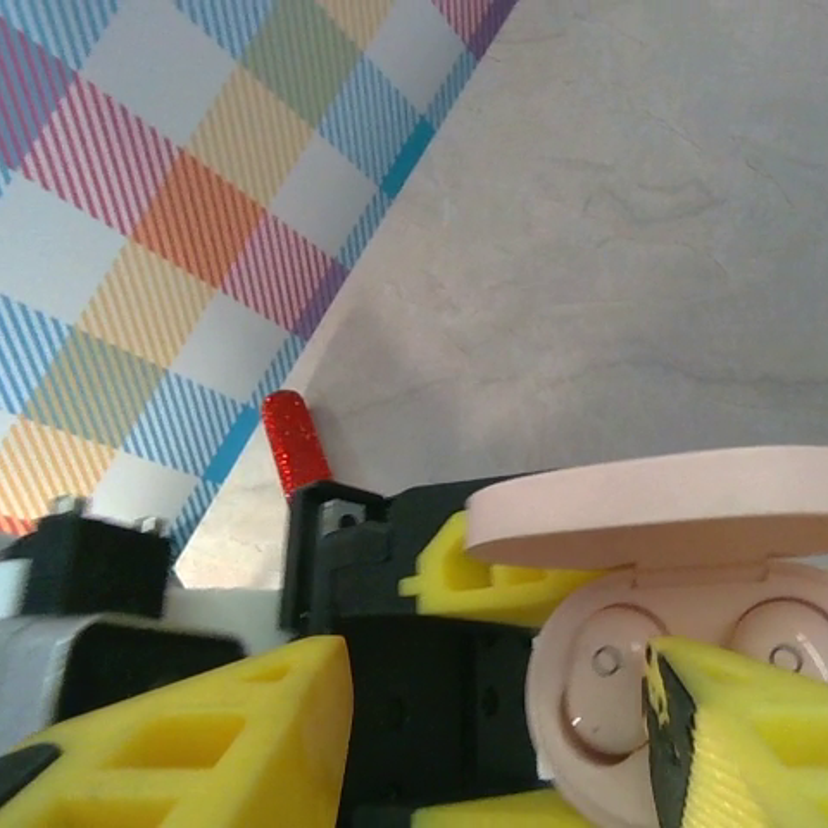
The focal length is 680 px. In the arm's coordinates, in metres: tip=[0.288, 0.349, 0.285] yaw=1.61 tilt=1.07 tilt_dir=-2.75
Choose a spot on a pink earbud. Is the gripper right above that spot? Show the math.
Pink earbud: at (787, 633)
Spot straight below the gripper: (567, 688)
Gap right in the image ≈ 0.034 m
Gap up in the image ≈ 0.005 m
Image right, in the arm's axes = (cos(yaw), sin(yaw)) = (cos(1.61), sin(1.61)) = (-0.039, 0.999)
Image up, in the arm's axes = (-sin(yaw), cos(yaw)) = (-0.999, -0.039)
Move = gap right × image right + gap up × image up = 0.034 × (-0.039, 0.999) + 0.005 × (-0.999, -0.039) = (-0.006, 0.034) m
Target = tip + move = (0.288, 0.349) + (-0.006, 0.034) = (0.282, 0.383) m
Distance to move = √((-0.006)² + 0.034²) = 0.035 m
Lined up (within 0.02 m)? 0.035 ≥ 0.02, so no
